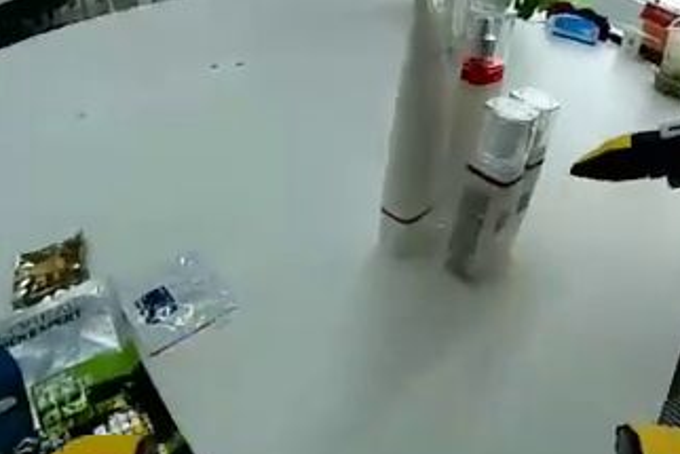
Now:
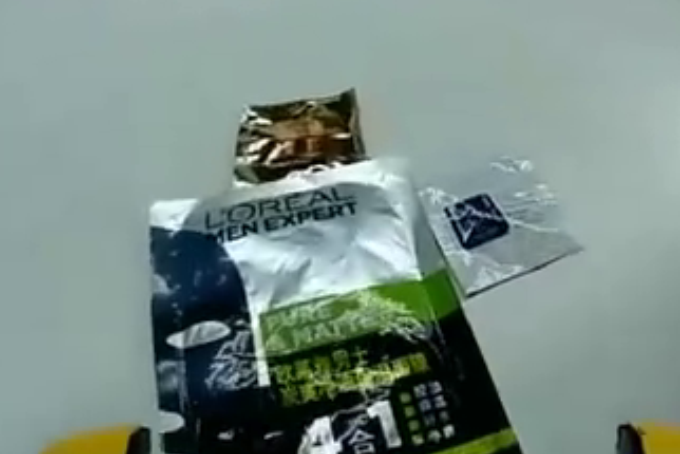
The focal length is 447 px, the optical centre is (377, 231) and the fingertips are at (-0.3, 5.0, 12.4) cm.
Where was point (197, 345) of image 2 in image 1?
[1, 413]
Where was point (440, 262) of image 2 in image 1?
[131, 337]
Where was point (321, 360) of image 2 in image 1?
[65, 408]
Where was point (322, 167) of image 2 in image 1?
[62, 290]
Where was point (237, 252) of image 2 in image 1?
[16, 353]
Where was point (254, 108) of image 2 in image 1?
[23, 256]
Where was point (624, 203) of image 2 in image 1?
[277, 266]
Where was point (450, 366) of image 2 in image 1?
[137, 399]
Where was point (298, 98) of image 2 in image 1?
[51, 242]
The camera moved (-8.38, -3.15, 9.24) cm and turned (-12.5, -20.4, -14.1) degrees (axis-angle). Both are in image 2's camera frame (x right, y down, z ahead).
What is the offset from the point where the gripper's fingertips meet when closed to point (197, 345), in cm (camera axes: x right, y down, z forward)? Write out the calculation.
In image 1: (1, 413)
Lens distortion: too large to triangulate
Depth ≈ 15.3 cm
Right of the camera ≈ -6.7 cm
Down from the camera ≈ 4.2 cm
From the fingertips = (right, down, depth) - fingertips = (-6.7, 4.2, 15.3) - (-0.3, 5.0, 12.4) = (-6.4, -0.8, 2.9) cm
Between the fingers? no
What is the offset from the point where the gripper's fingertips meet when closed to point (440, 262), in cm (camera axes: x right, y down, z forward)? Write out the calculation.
In image 1: (131, 337)
Lens distortion: too large to triangulate
Depth ≈ 17.8 cm
Right of the camera = (x - centre x) * depth / focal length = (440 - 377) * 17.8 / 447 = 2.5 cm
Down from the camera = (y - centre y) * depth / focal length = (262 - 231) * 17.8 / 447 = 1.2 cm
From the fingertips = (right, down, depth) - fingertips = (2.5, 1.2, 17.8) - (-0.3, 5.0, 12.4) = (2.8, -3.8, 5.4) cm
Between the fingers? no
